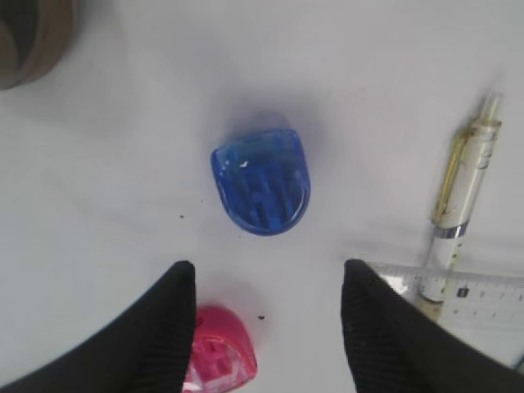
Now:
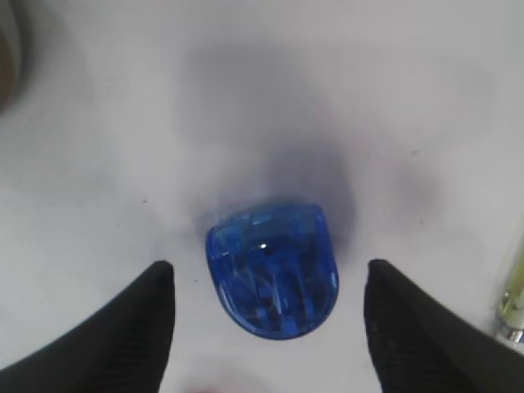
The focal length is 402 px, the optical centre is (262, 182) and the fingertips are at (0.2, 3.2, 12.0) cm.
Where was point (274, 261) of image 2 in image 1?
[263, 172]
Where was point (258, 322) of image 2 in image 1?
[251, 221]
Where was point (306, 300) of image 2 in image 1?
[287, 201]
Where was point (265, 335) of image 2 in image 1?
[257, 230]
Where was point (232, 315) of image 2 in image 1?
[232, 217]
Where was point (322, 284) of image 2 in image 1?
[299, 188]
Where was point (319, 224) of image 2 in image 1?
[295, 141]
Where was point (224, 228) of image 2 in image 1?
[224, 149]
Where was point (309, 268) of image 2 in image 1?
[288, 175]
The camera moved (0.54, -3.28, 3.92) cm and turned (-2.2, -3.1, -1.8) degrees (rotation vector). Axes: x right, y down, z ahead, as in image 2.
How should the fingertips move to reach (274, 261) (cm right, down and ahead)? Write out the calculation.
In image 1: (263, 172)
Lens distortion: small
Without the rotation = (263, 172) rotated by (2.2, 3.1, 1.8) degrees = (285, 157)
Parallax in y = 157 - 261 = -104 px
Pixels from centre = 157 - 182 = -25 px
Depth = (focal length × move down - pixels from centre × move ahead) / parallax = (402 × (-3.28) - (-25) × 3.92) / (-104) = (-1318.56 - (-98)) / (-104) = -1220.56 / (-104) = 11.7 cm
Right of the camera = (x - centre x) × depth / focal length = (274 - 262) × 11.7 / 402 = 0.3 cm
Down from the camera = (y - centre y) × depth / focal length = (261 - 182) × 11.7 / 402 = 2.3 cm
Offset = (right, down, depth) - fingertips = (0.3, 2.3, 11.7) - (0.2, 3.2, 12.0) = (0.1, -0.9, -0.3) cm
Between the fingers? yes
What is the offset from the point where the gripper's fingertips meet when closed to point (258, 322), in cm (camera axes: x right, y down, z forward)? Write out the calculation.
In image 1: (251, 221)
Lens distortion: small
Without the rotation = (251, 221) rotated by (2.2, 3.1, 1.8) degrees = (272, 205)
Parallax in y = 205 - 322 = -117 px
Pixels from centre = 205 - 182 = 23 px
Depth = (focal length × move down - pixels from centre × move ahead) / parallax = (402 × (-3.28) - 23 × 3.92) / (-117) = (-1318.56 - 90.16) / (-117) = -1408.72 / (-117) = 12.0 cm
Right of the camera = (x - centre x) × depth / focal length = (258 - 262) × 12.0 / 402 = -0.1 cm
Down from the camera = (y - centre y) × depth / focal length = (322 - 182) × 12.0 / 402 = 4.2 cm
Offset = (right, down, depth) - fingertips = (-0.1, 4.2, 12.0) - (0.2, 3.2, 12.0) = (-0.3, 1.0, 0.0) cm
Between the fingers? yes
